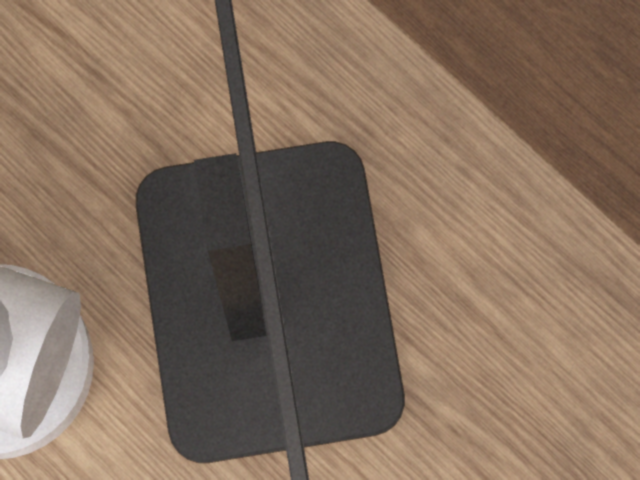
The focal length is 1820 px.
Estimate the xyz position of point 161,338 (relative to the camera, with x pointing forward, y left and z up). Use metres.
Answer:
(1.300, 0.113, -0.070)

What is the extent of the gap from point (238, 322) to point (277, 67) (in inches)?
8.75

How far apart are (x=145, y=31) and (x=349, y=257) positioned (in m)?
0.234

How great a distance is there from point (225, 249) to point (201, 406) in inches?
10.73

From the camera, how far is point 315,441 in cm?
128.1

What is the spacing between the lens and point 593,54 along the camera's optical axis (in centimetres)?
207.8

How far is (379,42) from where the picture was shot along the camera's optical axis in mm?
1365

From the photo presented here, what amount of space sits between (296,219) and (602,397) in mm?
254

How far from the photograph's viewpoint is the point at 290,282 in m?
1.309

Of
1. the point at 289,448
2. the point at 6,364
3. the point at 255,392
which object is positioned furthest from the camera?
the point at 255,392

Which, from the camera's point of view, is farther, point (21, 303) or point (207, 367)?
point (207, 367)

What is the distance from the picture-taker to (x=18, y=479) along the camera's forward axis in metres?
1.285

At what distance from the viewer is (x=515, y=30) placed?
2086mm

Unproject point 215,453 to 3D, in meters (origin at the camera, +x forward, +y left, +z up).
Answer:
(1.279, 0.074, -0.150)

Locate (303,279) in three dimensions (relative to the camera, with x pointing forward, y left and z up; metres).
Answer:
(1.310, 0.012, -0.028)

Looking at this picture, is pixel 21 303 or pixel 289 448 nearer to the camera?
pixel 289 448

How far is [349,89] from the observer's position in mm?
1356

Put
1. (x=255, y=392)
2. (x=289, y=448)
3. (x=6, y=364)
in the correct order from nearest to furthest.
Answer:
1. (x=289, y=448)
2. (x=6, y=364)
3. (x=255, y=392)

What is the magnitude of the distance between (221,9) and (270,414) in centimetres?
46.8

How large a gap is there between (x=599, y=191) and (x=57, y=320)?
99.6cm

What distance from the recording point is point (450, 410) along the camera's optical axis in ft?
4.252

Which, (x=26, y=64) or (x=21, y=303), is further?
(x=26, y=64)

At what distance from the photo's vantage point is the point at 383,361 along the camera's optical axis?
50.97 inches
